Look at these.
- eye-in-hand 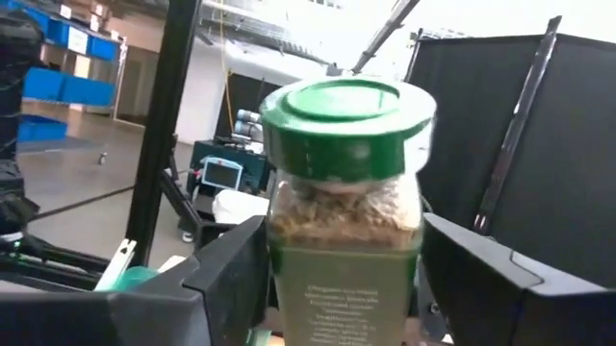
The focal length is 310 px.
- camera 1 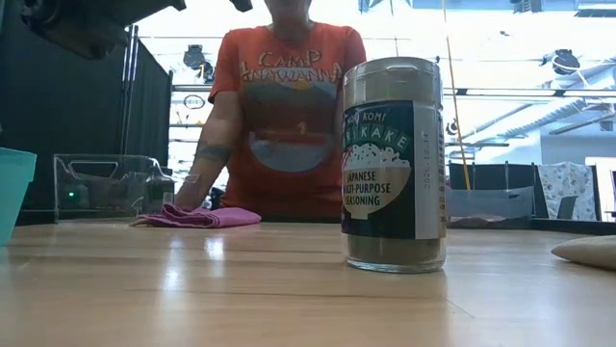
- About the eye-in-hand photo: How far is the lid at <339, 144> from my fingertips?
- Approx. 0.041 meters.
